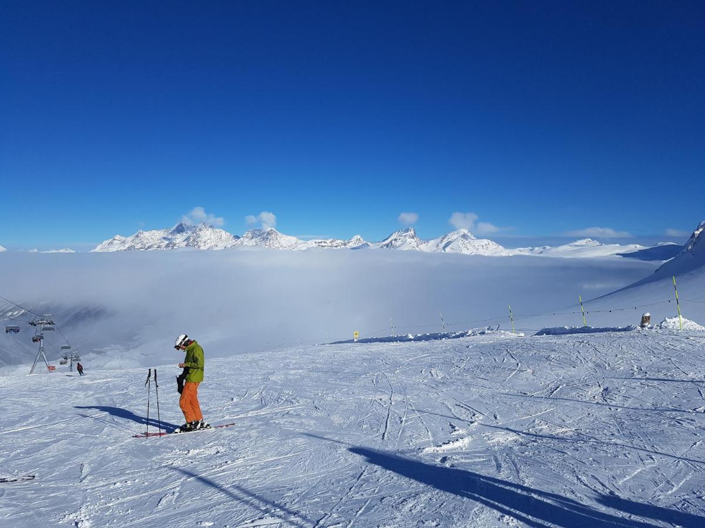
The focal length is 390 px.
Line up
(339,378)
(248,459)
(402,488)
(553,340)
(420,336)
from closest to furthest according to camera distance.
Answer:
(402,488) < (248,459) < (339,378) < (553,340) < (420,336)

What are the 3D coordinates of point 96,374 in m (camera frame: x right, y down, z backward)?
(-12.45, 5.35, -19.05)

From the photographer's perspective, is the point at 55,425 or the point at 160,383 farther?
the point at 160,383

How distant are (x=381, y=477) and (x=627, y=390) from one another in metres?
6.77

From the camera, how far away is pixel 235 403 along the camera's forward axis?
10.3 meters

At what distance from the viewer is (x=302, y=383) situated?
1241cm

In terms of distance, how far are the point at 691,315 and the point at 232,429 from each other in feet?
90.5

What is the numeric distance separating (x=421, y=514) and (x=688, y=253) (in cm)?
5073

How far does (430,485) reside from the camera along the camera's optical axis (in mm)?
5082

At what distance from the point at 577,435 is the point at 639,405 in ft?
7.36

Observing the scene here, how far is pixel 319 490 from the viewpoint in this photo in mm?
5137

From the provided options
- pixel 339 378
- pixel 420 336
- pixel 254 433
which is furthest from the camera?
pixel 420 336

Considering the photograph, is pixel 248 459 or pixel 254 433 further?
pixel 254 433

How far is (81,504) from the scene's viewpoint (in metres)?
5.14

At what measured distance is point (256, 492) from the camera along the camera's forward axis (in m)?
5.18

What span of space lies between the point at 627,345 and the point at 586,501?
10546mm

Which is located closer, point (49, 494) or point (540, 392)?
point (49, 494)

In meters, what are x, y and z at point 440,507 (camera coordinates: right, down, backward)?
(1.01, 2.81, -4.51)

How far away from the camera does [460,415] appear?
26.6ft

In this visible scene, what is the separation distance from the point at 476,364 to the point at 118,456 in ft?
34.0

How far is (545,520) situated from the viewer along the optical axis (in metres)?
4.16

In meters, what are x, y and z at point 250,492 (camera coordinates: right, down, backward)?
(-1.35, 3.03, -5.19)

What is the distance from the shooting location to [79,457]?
6953mm
